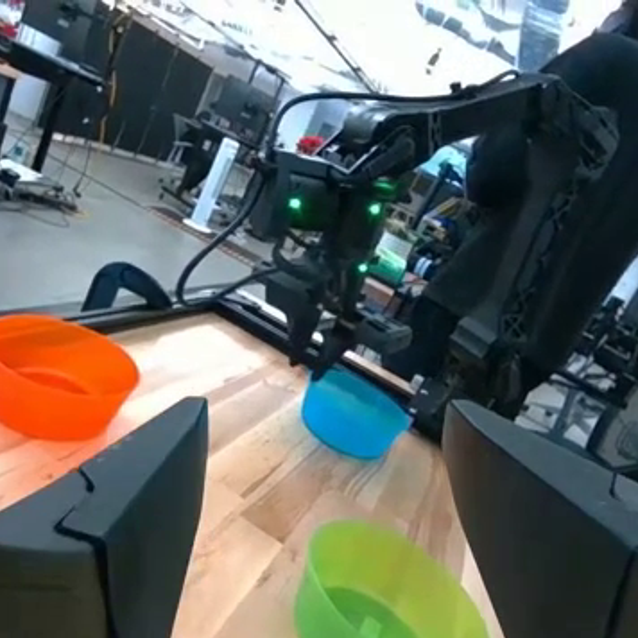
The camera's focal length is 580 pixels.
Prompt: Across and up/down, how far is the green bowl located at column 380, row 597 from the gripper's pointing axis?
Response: Go 57 mm right and 260 mm down.

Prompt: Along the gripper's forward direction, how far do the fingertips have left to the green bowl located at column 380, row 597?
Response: 219 mm forward.

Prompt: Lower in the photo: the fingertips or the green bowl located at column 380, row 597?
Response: In the photo, the green bowl located at column 380, row 597 appears lower than the fingertips.

